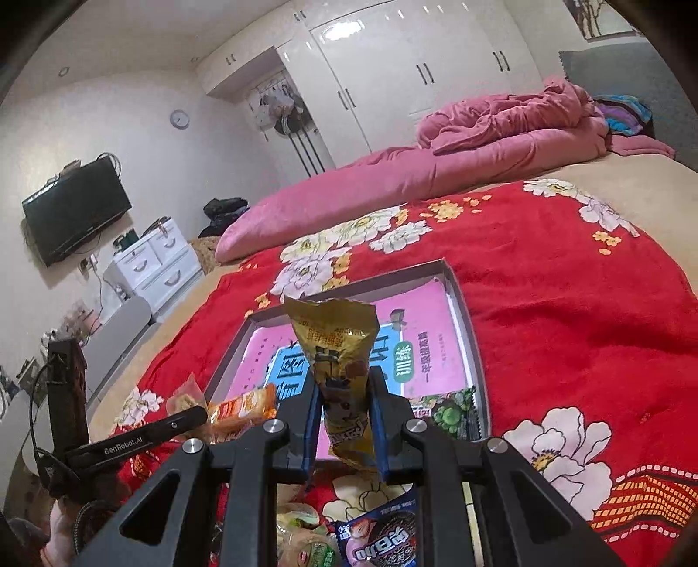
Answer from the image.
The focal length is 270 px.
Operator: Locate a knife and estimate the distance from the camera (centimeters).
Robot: not in view
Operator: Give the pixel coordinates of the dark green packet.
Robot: <452, 412>
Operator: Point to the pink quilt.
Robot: <479, 144>
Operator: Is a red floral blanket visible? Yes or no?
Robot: yes
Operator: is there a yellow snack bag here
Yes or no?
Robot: yes
